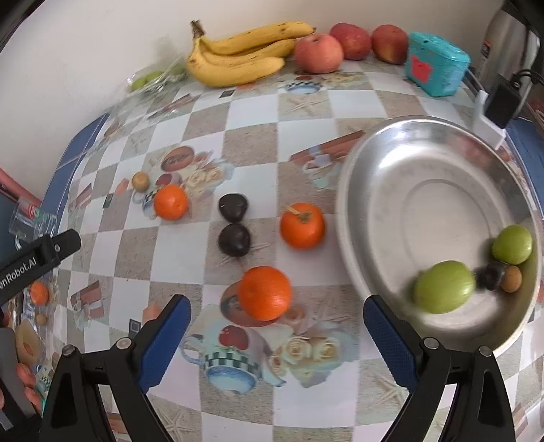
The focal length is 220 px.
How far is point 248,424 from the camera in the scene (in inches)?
5.00

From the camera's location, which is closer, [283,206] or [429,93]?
[283,206]

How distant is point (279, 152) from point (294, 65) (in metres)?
0.208

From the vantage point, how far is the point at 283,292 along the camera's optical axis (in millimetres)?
144

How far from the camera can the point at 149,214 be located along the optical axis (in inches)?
9.36

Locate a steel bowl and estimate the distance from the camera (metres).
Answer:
(436, 139), 0.180 metres

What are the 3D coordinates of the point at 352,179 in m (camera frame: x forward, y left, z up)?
(0.167, -0.064, 0.034)

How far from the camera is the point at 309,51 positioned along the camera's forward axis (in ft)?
0.809

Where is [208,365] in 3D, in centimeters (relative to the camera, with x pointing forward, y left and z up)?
(15.6, 5.6, -12.3)

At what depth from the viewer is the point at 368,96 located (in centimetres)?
24.2

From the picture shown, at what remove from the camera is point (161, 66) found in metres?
0.363

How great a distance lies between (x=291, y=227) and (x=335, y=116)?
0.528ft

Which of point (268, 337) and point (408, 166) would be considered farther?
point (408, 166)

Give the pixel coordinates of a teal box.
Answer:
(437,68)

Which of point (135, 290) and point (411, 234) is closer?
point (411, 234)

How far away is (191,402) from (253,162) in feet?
0.820

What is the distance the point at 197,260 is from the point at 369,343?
16.8cm

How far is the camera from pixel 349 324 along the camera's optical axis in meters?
0.150

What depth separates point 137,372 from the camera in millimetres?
52
